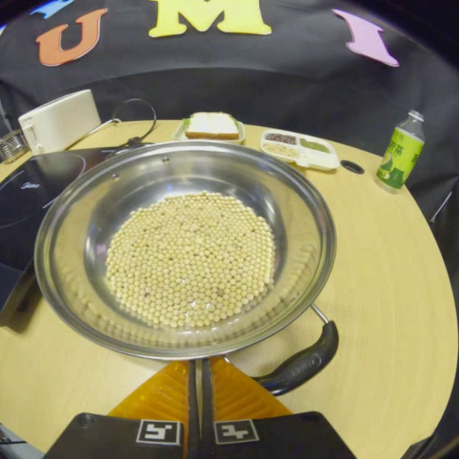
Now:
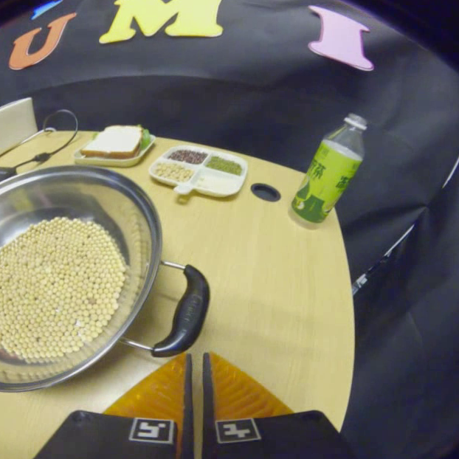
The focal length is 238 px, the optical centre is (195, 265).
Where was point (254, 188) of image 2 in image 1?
[342, 163]
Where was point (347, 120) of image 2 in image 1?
[410, 114]
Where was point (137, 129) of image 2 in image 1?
[225, 115]
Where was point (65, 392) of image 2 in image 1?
[288, 338]
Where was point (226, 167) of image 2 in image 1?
[317, 147]
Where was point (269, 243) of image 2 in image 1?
[375, 206]
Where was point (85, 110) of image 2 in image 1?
[150, 101]
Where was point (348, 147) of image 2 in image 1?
[413, 134]
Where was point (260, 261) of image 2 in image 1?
[377, 218]
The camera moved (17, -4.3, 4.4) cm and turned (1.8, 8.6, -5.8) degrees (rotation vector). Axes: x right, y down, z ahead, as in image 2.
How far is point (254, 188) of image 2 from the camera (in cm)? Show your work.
Same point in image 1: (342, 163)
Lens distortion: too large to triangulate
Depth by eye ≈ 40.2 cm
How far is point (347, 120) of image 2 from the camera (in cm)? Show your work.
Same point in image 1: (410, 114)
Lens distortion: too large to triangulate
Depth by eye ≈ 20.6 cm
